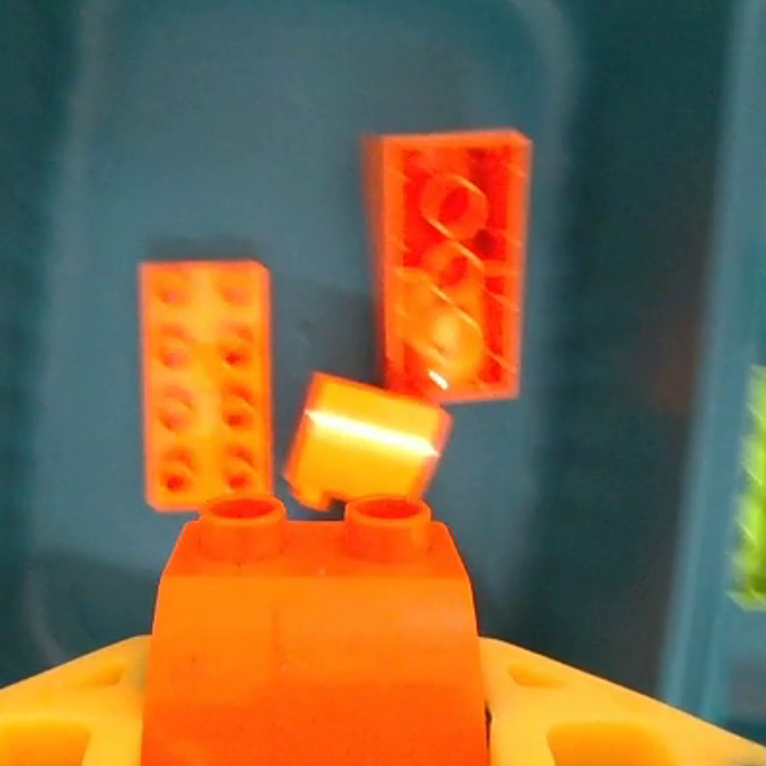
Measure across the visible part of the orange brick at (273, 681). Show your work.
True size ~ 3.1 cm
Opposite edges: (145, 681), (481, 681)
Size in pixels = 481 - 145 = 336 px
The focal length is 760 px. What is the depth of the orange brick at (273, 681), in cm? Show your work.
Depth = focal length * true size / size in pixels = 760 * 3.1 / 336 = 7.0 cm
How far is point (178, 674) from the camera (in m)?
0.069
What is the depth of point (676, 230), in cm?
16.3
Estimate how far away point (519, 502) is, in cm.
21.1
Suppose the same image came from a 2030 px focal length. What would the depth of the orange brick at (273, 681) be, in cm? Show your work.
Depth = focal length * true size / size in pixels = 2030 * 3.1 / 336 = 18.7 cm
